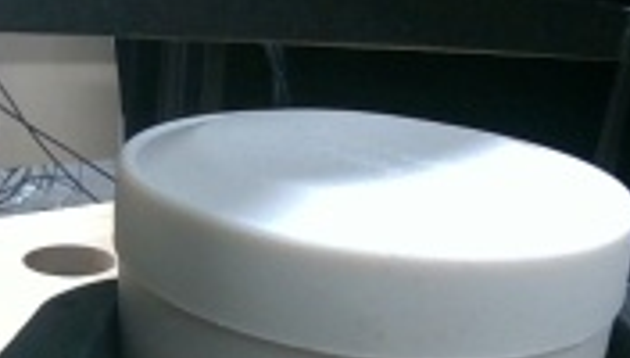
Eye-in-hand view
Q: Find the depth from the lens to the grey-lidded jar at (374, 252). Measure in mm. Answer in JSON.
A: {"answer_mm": 69}
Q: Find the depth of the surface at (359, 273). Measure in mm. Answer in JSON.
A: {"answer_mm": 69}
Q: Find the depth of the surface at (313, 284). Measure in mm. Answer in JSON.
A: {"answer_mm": 70}
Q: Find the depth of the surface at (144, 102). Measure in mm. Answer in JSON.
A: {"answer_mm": 1792}
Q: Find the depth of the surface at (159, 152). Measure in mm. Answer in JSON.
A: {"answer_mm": 89}
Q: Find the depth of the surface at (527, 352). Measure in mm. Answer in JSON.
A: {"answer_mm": 75}
